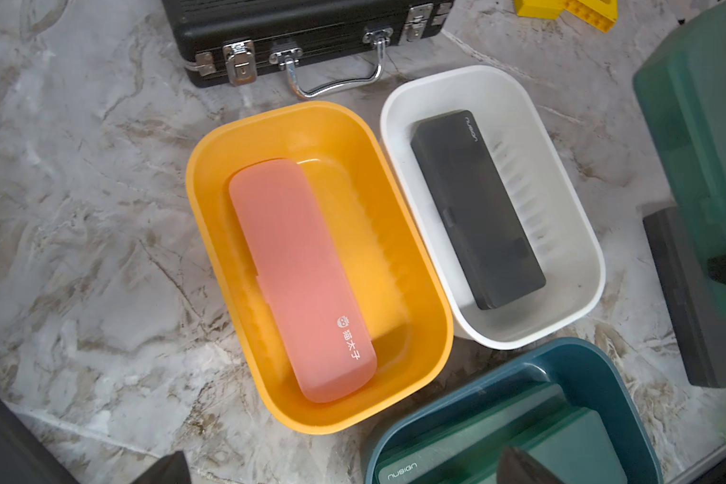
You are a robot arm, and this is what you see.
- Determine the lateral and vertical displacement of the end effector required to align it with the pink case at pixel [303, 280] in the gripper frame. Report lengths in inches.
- 1.5 in left; 1.5 in down
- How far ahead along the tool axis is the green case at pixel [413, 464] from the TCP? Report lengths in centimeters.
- about 11.7 cm
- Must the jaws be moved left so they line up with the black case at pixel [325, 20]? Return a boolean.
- true
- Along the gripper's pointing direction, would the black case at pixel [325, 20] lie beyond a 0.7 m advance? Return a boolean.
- false
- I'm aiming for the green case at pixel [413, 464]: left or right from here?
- right
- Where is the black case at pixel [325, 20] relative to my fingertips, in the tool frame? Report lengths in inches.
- 0.7 in left; 6.4 in up; 12.6 in forward
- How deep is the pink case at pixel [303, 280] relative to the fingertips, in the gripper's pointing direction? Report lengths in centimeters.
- about 19.9 cm
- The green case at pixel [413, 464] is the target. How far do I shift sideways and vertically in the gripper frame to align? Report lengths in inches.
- 2.3 in right; 6.3 in down
